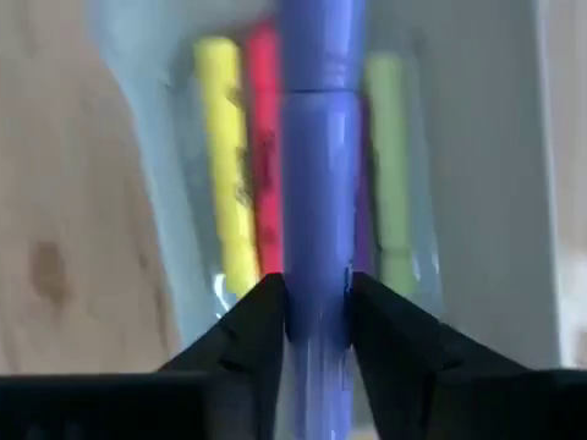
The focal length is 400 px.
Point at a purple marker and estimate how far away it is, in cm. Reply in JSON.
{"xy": [322, 29], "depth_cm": 8.2}
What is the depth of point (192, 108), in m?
0.194
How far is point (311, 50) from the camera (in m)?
0.083
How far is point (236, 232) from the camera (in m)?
0.188
